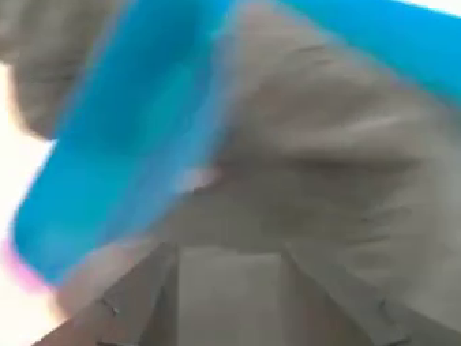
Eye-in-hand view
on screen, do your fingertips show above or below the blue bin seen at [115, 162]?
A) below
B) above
A)
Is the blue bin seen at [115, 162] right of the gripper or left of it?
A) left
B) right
A)
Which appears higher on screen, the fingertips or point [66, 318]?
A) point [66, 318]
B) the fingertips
B)
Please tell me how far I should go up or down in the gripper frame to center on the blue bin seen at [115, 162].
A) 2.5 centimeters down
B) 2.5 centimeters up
A)
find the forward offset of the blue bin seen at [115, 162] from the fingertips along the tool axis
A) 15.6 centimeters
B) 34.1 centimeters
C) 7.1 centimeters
A)
